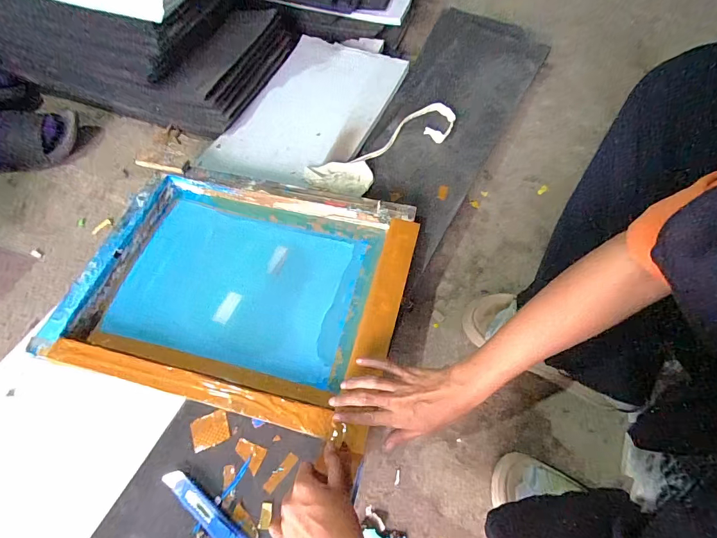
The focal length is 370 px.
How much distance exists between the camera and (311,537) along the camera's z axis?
13.12 inches

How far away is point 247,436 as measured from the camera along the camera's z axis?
48.1cm

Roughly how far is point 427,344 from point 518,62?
759mm

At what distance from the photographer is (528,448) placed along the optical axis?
1.728 ft

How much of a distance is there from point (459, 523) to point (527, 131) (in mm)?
754

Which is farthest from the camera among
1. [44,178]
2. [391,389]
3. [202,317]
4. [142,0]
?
[44,178]

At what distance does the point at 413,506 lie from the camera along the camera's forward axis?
495mm

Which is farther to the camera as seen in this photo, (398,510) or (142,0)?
(142,0)

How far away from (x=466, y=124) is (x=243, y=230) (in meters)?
0.490

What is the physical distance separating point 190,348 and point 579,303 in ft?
1.602

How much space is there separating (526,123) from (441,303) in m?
0.485

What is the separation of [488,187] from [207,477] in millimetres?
678

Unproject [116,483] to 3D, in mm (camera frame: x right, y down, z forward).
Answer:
(-295, 262, 456)

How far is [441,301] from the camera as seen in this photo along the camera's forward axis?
62.7 centimetres

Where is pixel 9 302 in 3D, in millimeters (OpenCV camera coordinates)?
(-593, 57, 637)

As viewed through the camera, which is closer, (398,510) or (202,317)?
(398,510)

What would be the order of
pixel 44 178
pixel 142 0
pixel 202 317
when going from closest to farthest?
pixel 202 317 < pixel 142 0 < pixel 44 178

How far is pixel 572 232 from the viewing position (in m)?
0.514

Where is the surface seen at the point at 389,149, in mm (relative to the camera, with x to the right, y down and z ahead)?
(59, -225, 708)

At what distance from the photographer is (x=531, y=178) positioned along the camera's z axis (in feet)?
2.515

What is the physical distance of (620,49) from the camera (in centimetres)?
123.1

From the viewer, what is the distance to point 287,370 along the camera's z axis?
20.36 inches

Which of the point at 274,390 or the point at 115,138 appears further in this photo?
the point at 115,138
